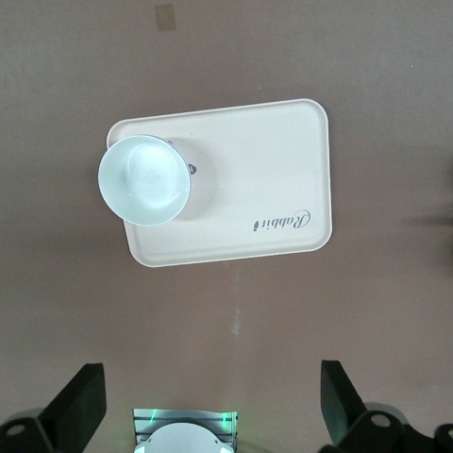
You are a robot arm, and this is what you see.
<question>Before I do anything, I need to know how wide the light blue cup @ 143,172 is. Use a full sentence.</question>
<answer>Width-wise, the light blue cup @ 143,172 comes in at 0.119m.</answer>
<question>how far away is the light blue cup @ 143,172 from the camera in this shot
Use a full sentence.</question>
<answer>Looking through the camera, the light blue cup @ 143,172 is about 0.512m away.</answer>
